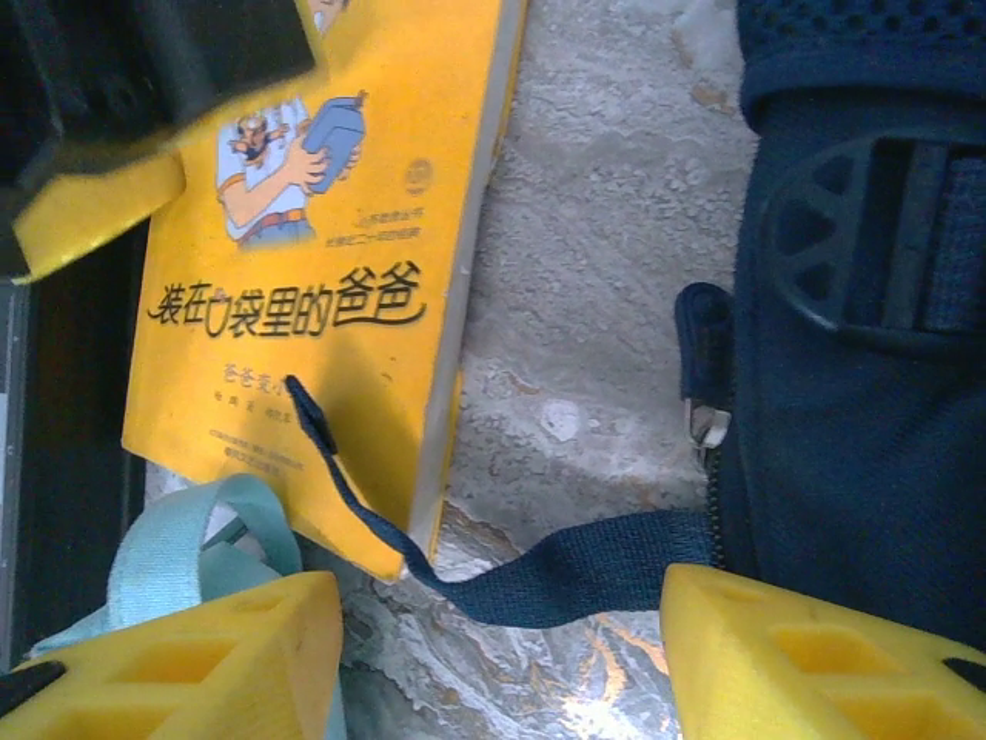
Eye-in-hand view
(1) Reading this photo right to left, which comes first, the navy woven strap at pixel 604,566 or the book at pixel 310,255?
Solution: The navy woven strap
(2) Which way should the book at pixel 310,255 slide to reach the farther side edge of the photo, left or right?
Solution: Right
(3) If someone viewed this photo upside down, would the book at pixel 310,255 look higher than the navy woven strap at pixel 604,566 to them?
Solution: No
